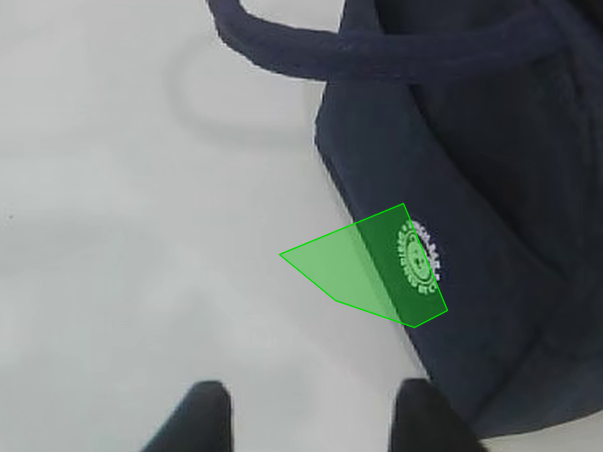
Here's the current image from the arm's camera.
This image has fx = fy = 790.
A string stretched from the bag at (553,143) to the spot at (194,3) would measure 35.8 cm.
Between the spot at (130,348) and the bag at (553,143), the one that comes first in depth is the bag at (553,143).
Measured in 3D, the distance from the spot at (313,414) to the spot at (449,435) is 27.8 cm.
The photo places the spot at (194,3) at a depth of 56.0 cm.
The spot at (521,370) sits 31.8 cm from the camera.
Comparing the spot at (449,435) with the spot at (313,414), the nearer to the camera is the spot at (449,435).
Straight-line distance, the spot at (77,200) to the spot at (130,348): 10.4 cm.
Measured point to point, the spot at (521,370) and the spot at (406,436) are 23.0 cm apart.
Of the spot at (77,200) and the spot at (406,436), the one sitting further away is the spot at (77,200).
